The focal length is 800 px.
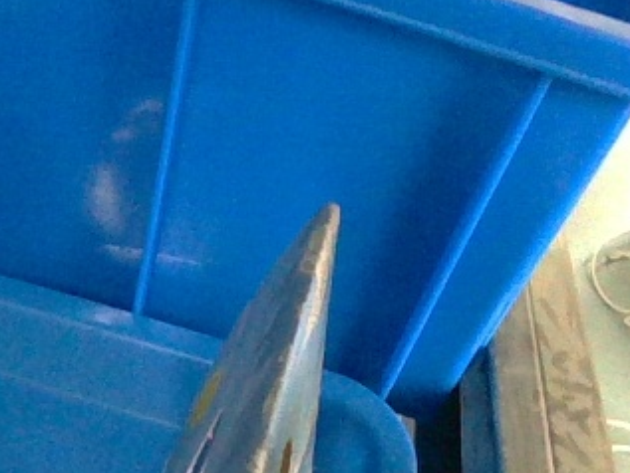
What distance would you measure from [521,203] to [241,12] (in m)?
0.10

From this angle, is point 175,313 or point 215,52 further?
point 175,313

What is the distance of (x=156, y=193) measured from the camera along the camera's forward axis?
26.1cm

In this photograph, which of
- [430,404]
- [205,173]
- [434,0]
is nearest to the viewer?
[434,0]

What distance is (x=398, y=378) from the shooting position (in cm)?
30.1

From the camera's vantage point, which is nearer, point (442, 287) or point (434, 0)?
point (434, 0)

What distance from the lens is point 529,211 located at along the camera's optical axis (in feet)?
0.83

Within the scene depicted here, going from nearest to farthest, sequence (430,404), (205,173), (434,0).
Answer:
(434,0), (205,173), (430,404)

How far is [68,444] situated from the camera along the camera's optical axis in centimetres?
27.1

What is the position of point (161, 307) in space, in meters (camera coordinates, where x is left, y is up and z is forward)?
(0.057, -0.026, 0.291)

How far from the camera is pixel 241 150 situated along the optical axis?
0.25 metres

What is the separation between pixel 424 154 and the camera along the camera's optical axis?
0.24 meters

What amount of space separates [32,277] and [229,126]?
0.345 feet

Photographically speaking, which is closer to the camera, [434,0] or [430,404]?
[434,0]

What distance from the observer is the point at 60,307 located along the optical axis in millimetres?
287

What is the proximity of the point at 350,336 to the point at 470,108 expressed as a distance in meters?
0.10

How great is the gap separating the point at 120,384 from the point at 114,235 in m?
0.06

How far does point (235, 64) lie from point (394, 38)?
45 mm

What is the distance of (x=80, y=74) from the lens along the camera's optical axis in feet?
0.79

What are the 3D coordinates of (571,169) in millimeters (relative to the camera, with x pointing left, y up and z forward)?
(-75, 19, 244)

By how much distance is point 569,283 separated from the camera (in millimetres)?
392

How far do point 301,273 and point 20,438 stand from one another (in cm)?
19.1

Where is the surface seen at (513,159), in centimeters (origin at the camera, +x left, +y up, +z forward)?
(-5.8, 2.2, 24.2)
